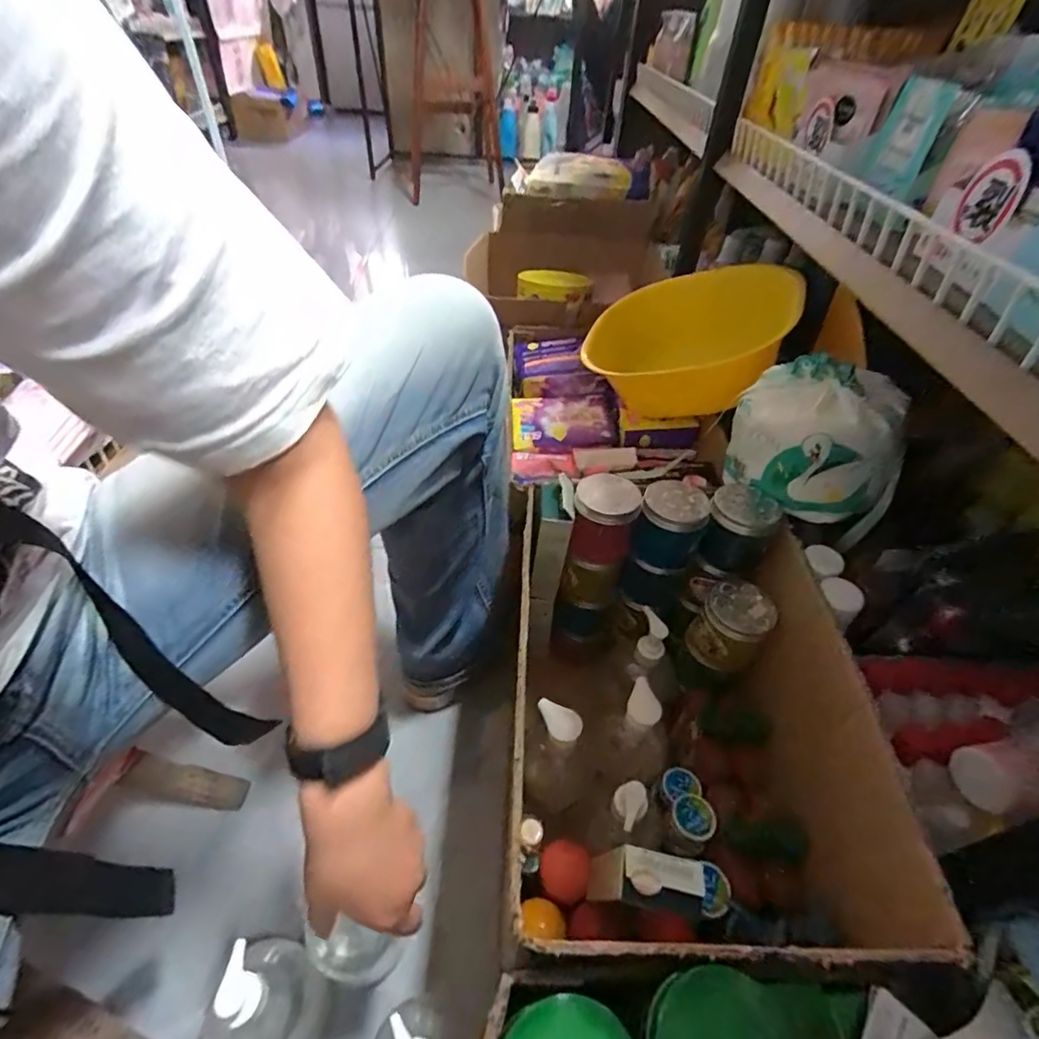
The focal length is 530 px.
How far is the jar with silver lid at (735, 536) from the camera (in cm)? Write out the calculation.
Edges: (759, 491), (709, 571)
True size ≈ 10.1 cm
Size in the image = sqrt((759 - 709)^2 + (571 - 491)^2) = 94 px
Distance from the camera = focal length * true size / size in the image = 530 * 10.1 / 94 = 56.9 cm
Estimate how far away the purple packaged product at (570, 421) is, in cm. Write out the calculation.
Edges: (511, 426), (615, 423)
True size ≈ 14.9 cm
Size in the image = sqrt((615 - 511)^2 + (426 - 423)^2) = 104 px
Distance from the camera = focal length * true size / size in the image = 530 * 14.9 / 104 = 75.9 cm
